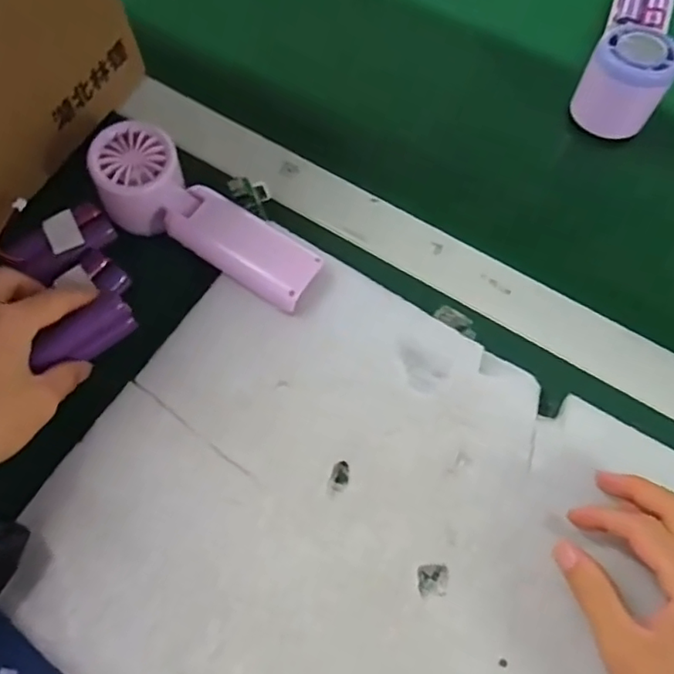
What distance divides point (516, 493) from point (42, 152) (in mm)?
384

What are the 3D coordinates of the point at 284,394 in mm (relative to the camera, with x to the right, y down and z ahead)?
(-32, 35, 348)

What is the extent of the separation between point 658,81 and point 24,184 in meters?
0.442

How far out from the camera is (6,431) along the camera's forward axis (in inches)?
11.23

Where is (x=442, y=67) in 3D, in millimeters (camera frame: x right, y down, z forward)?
(109, -278, 607)

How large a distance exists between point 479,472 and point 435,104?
1.433 ft

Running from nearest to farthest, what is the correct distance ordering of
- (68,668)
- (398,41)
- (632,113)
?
(68,668), (632,113), (398,41)

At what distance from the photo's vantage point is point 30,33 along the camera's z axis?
1.095 ft

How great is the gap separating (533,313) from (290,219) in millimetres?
174

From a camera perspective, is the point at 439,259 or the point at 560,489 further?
the point at 439,259

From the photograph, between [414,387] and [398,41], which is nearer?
[414,387]

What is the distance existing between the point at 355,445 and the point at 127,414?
0.137m

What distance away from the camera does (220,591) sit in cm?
30.5

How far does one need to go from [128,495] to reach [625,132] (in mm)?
426

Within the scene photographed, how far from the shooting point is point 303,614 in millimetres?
301

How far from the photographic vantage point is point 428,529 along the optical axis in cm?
31.8

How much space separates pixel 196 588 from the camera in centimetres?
30.5

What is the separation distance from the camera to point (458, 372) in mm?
356

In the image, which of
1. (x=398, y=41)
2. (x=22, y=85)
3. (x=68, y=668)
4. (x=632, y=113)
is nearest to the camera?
(x=68, y=668)

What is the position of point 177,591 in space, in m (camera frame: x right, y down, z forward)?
(-0.087, 0.138, 0.304)

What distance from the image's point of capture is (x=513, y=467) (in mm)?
330

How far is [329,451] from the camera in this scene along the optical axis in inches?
13.31

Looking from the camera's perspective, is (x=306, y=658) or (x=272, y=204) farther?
(x=272, y=204)
